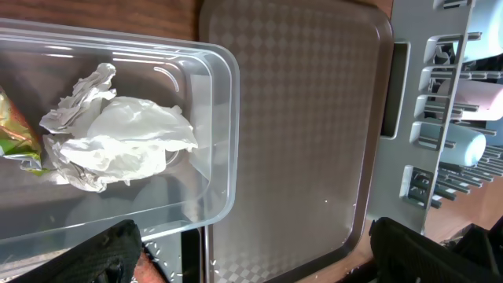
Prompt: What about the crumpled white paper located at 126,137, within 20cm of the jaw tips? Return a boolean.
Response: True

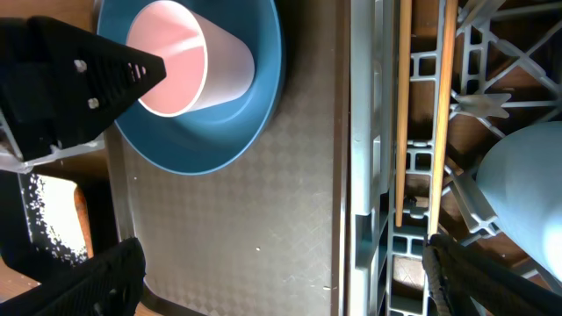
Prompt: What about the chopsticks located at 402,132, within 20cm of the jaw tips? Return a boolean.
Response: True

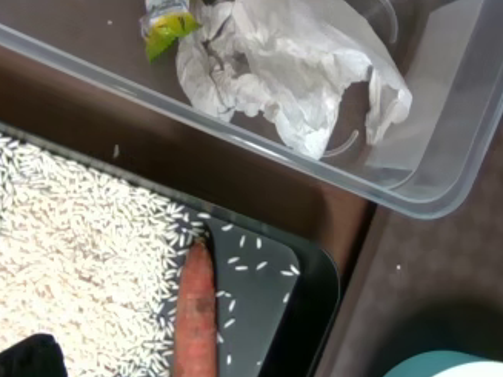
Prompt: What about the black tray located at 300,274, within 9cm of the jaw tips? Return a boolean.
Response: False

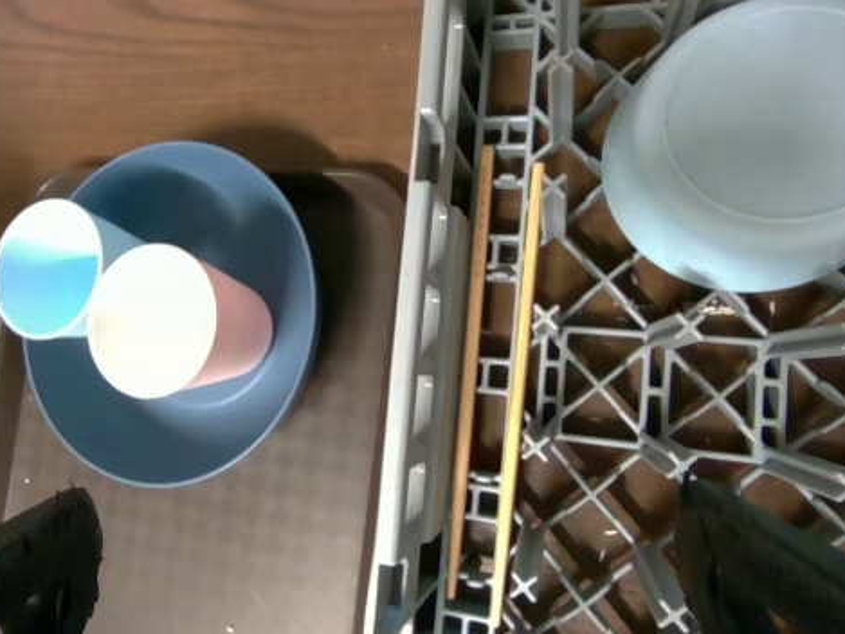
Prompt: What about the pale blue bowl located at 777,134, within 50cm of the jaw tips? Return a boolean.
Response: True

